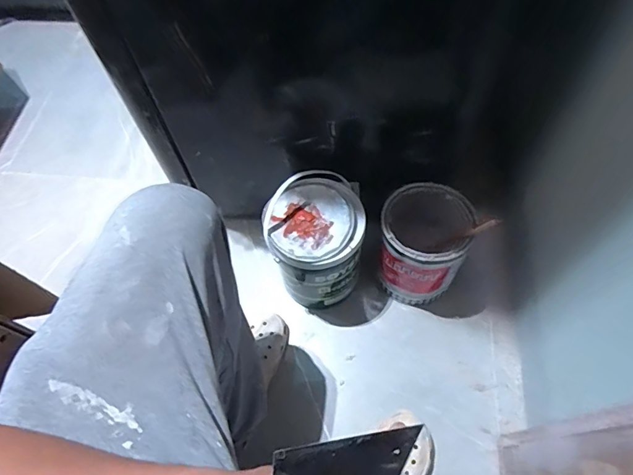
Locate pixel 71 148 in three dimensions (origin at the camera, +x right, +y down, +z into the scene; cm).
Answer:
(-63.1, -22.9, 110.5)

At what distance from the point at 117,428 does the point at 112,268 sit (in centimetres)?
14.5

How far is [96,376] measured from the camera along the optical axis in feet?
1.292

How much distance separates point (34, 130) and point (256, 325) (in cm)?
81.9

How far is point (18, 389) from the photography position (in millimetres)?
385

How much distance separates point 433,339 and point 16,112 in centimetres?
122.3

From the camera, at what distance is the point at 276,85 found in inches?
28.91

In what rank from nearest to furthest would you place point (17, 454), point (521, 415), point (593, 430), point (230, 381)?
1. point (17, 454)
2. point (593, 430)
3. point (230, 381)
4. point (521, 415)

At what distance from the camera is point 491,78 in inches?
30.95

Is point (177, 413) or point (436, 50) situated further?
point (436, 50)

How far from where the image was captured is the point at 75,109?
1.119 meters

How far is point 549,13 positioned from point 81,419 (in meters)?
0.889

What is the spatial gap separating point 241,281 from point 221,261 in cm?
44.1

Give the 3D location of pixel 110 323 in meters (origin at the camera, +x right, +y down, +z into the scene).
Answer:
(-0.193, 0.081, 0.402)

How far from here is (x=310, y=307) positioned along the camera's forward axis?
864 mm

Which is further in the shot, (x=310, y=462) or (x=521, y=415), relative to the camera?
(x=521, y=415)

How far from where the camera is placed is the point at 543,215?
82.8 centimetres

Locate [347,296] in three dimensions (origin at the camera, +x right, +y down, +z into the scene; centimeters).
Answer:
(6.4, 12.1, 87.8)

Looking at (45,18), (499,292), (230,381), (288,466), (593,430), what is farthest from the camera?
(45,18)

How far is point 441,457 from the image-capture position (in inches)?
29.35

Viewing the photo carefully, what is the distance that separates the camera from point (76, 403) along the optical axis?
15.22 inches

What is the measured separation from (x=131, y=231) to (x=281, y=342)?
0.466 metres

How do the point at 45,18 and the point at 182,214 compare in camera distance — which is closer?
the point at 182,214
